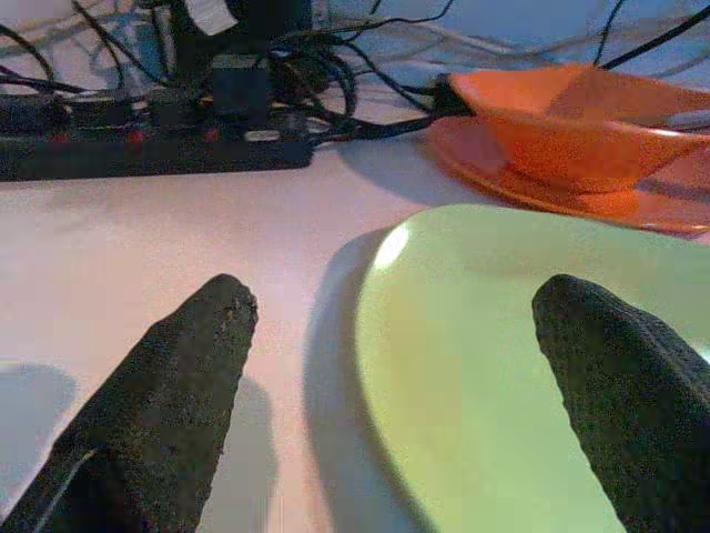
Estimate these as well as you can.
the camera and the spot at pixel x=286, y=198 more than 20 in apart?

Nope

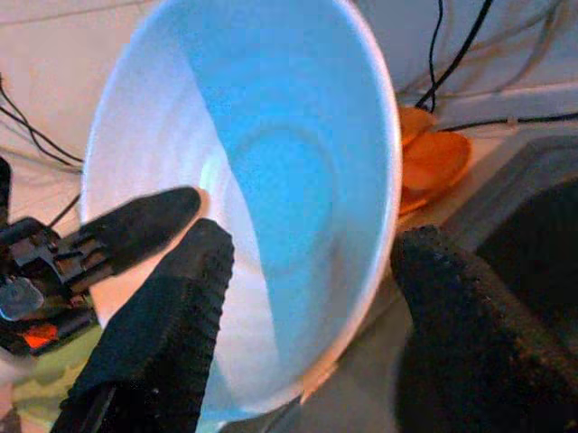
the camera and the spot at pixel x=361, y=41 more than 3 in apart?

Yep

